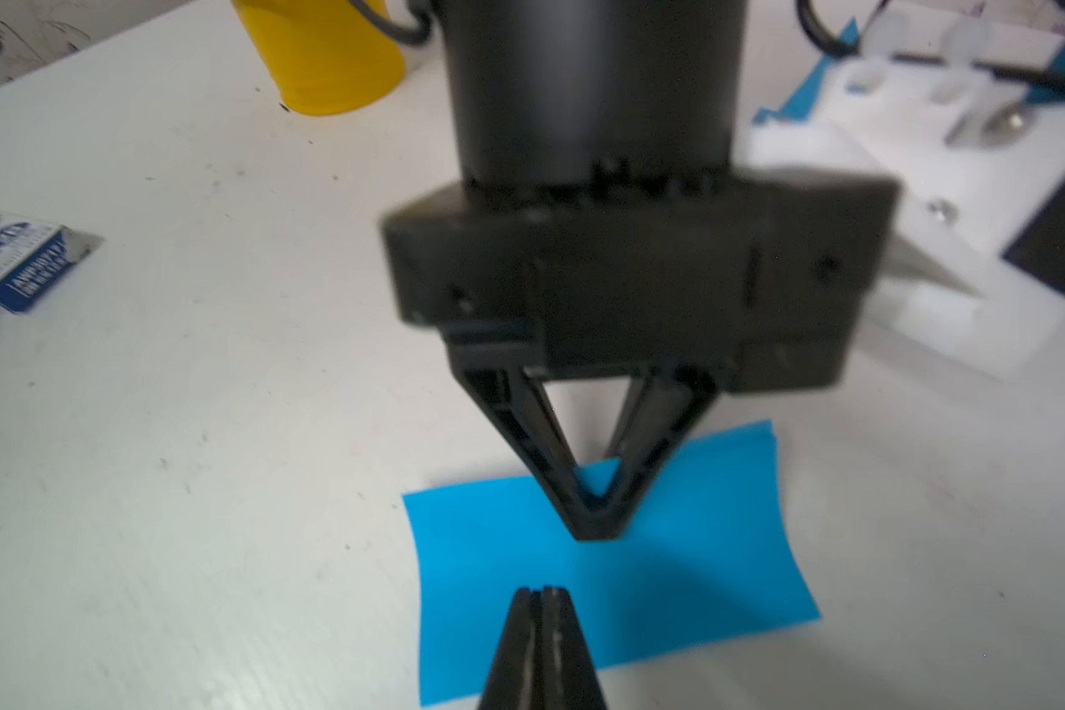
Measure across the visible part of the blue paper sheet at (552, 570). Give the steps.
Physical size ≈ 12.0 cm
Opposite edges: (421, 599), (782, 521)
Apparent size = √((782 − 421)² + (599 − 521)²) = 369 px
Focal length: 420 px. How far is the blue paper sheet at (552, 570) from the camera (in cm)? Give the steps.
Distance from the camera = focal length × physical size / apparent size = 420 × 12.0 / 369 = 13.7 cm
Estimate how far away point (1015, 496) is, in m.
0.14
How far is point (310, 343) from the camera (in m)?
0.19
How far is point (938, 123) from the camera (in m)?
0.10
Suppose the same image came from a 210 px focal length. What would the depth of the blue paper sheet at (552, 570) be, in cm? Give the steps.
Distance from the camera = focal length × physical size / apparent size = 210 × 12.0 / 369 = 6.8 cm
